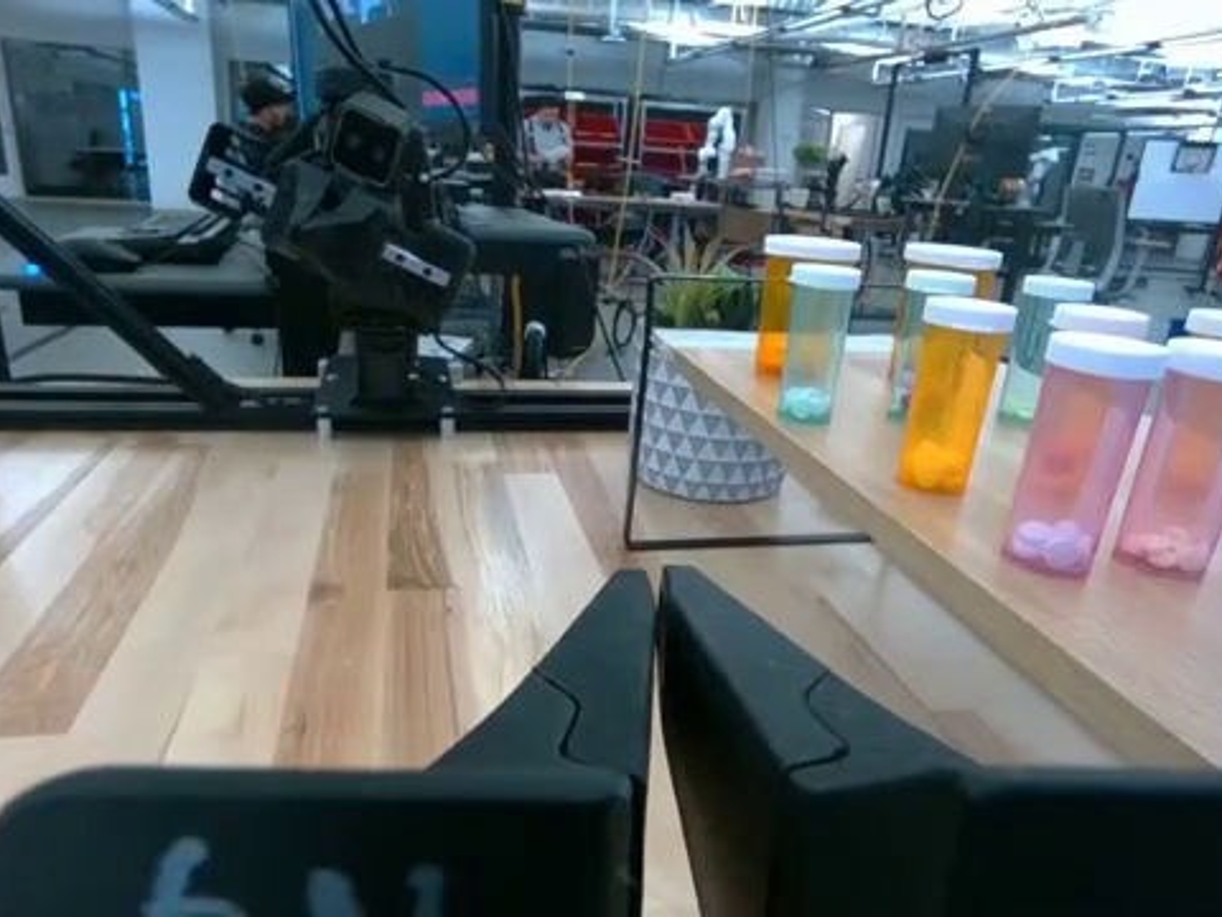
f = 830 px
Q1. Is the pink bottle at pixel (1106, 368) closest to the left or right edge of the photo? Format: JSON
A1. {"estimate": "right"}

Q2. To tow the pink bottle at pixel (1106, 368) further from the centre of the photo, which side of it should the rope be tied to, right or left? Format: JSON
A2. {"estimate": "right"}

